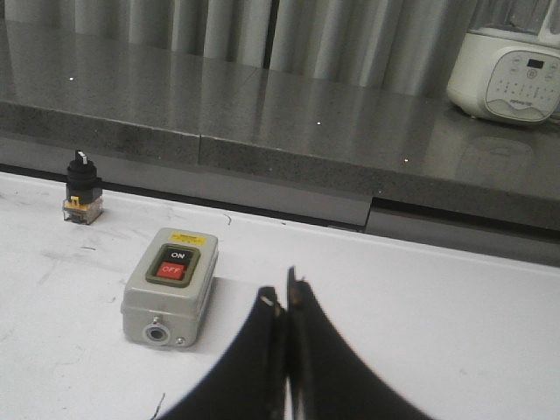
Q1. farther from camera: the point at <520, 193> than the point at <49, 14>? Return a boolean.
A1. False

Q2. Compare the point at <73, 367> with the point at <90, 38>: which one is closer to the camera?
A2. point at <73, 367>

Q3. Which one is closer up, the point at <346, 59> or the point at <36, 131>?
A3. point at <36, 131>

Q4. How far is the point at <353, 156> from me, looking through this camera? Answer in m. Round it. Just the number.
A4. 0.54

